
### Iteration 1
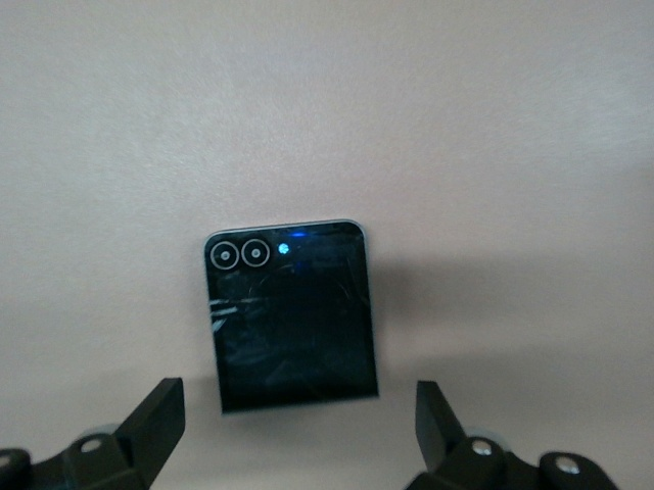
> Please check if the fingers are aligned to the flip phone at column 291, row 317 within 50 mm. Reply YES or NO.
YES.
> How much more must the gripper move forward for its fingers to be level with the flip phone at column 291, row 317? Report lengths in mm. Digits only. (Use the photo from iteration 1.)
23

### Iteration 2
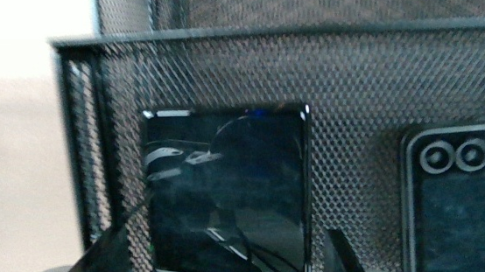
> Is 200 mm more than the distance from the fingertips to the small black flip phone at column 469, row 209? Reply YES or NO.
YES.

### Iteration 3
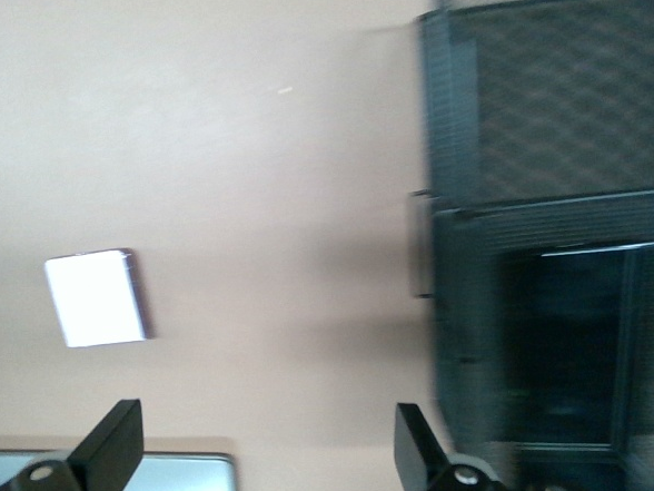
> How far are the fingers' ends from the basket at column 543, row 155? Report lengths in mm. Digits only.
305
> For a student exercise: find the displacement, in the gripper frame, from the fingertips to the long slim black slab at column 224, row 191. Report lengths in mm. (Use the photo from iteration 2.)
1 to the left, 25 up, 7 back

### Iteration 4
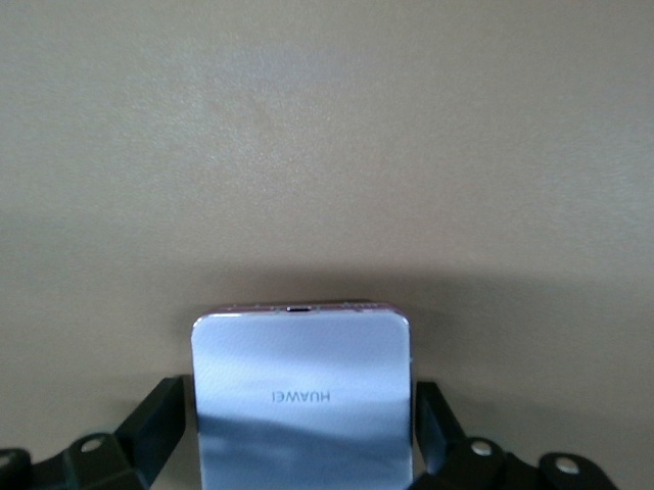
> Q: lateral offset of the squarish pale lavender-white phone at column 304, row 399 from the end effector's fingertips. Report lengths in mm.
2 to the right

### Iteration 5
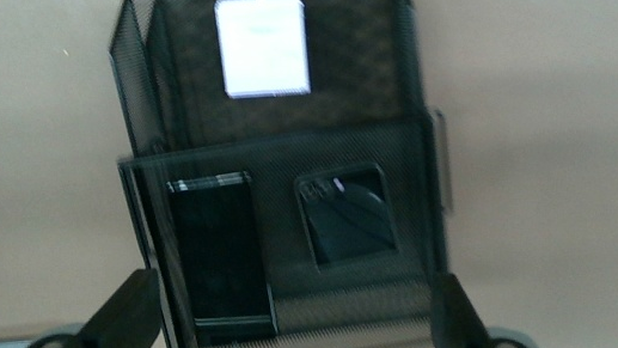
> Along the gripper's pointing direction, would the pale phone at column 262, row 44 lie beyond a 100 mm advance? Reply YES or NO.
YES.
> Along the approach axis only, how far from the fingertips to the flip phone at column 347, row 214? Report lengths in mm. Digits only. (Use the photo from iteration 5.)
231
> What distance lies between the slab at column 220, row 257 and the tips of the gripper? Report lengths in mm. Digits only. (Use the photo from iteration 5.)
263
